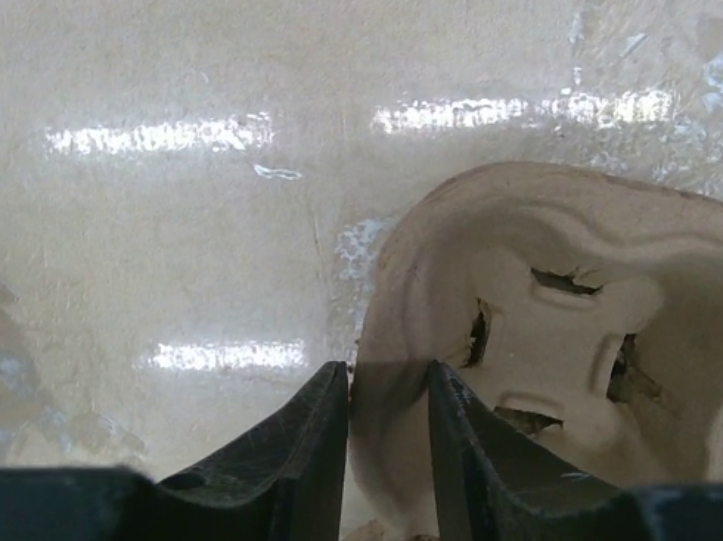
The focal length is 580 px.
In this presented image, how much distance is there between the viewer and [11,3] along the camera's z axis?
21.7 centimetres

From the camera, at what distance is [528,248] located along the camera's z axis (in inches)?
6.07

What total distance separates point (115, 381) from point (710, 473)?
0.212 metres

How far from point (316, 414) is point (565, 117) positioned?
0.459ft

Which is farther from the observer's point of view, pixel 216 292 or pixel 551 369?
pixel 216 292

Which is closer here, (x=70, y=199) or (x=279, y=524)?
(x=279, y=524)

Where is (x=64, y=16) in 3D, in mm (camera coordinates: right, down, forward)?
(-105, -89, 215)

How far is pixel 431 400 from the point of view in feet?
0.421

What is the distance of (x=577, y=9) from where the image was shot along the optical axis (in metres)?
0.187

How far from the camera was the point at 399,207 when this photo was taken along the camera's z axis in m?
0.207

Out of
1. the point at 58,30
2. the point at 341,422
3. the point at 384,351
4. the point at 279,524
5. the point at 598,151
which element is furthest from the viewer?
the point at 58,30

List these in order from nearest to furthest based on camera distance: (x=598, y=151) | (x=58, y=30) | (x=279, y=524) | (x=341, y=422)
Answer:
1. (x=279, y=524)
2. (x=341, y=422)
3. (x=598, y=151)
4. (x=58, y=30)

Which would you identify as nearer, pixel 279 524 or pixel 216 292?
pixel 279 524

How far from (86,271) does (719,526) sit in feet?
0.781

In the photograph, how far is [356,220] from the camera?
210 mm

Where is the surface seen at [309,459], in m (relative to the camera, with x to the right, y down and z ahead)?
(-0.008, 0.027, 0.083)

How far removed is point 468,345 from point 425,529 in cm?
5.5

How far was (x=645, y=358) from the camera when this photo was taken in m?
0.164

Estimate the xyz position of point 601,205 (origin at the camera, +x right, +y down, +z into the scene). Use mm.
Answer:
(53, -14, 126)

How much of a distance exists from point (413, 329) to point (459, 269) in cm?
2.4

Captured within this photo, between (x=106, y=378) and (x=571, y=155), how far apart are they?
0.648ft

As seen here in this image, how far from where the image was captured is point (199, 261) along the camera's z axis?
22.2cm

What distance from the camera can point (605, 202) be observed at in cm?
12.6
